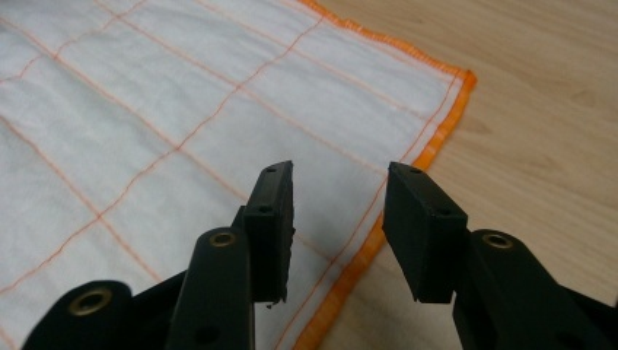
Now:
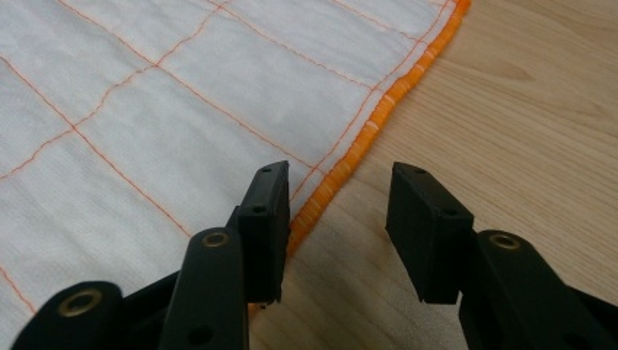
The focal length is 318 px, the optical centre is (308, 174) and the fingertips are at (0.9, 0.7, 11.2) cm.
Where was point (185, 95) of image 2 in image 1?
[207, 182]
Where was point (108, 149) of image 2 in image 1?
[133, 240]
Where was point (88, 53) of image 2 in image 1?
[114, 139]
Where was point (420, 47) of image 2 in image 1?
[430, 127]
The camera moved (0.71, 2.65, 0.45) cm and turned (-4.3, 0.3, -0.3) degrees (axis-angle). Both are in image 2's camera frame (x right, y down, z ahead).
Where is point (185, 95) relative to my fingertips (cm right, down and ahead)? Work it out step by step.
Match in image 1: (207, 182)
Lens distortion: small
Corrected for the turn = (207, 182) rotated by (4.3, -0.3, 0.3) degrees = (205, 158)
Parallax in y = 158 - 95 = 63 px
Pixels from centre = 158 - 174 = -16 px
Depth = (focal length * move down - pixels from centre * move ahead) / parallax = (318 * 2.65 - (-16) * 0.45) / 63 = (842.7 - (-7.2)) / 63 = 849.9 / 63 = 13.5 cm
Right of the camera = (x - centre x) * depth / focal length = (185 - 308) * 13.5 / 318 = -5.2 cm
Down from the camera = (y - centre y) * depth / focal length = (95 - 174) * 13.5 / 318 = -3.4 cm
Offset = (right, down, depth) - fingertips = (-5.2, -3.4, 13.5) - (0.9, 0.7, 11.2) = (-6.1, -4.1, 2.3) cm
Between the fingers? no
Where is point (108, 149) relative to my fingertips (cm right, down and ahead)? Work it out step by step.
Match in image 1: (133, 240)
Lens distortion: small
Corrected for the turn = (133, 240) rotated by (4.3, -0.3, 0.3) degrees = (133, 215)
Parallax in y = 215 - 149 = 66 px
Pixels from centre = 215 - 174 = 41 px
Depth = (focal length * move down - pixels from centre * move ahead) / parallax = (318 * 2.65 - 41 * 0.45) / 66 = (842.7 - 18.45) / 66 = 824.25 / 66 = 12.5 cm
Right of the camera = (x - centre x) * depth / focal length = (108 - 308) * 12.5 / 318 = -7.9 cm
Down from the camera = (y - centre y) * depth / focal length = (149 - 174) * 12.5 / 318 = -1.0 cm
Offset = (right, down, depth) - fingertips = (-7.9, -1.0, 12.5) - (0.9, 0.7, 11.2) = (-8.8, -1.7, 1.3) cm
Between the fingers? no
